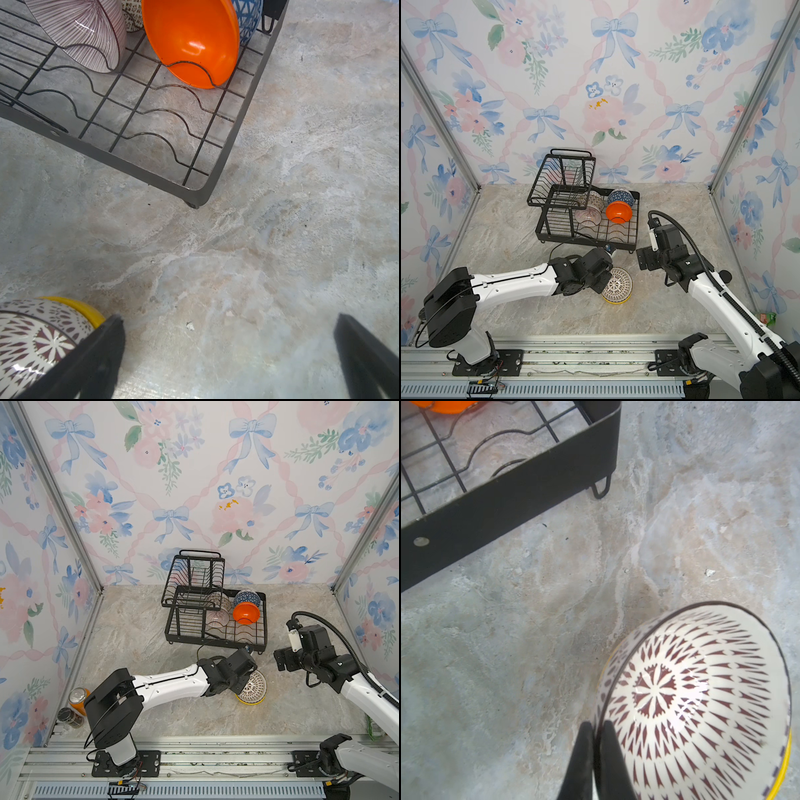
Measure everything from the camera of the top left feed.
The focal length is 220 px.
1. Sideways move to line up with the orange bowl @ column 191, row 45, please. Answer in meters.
Left 0.043 m.
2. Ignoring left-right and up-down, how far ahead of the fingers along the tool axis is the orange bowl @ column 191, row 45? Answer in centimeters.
Around 25.9 cm.
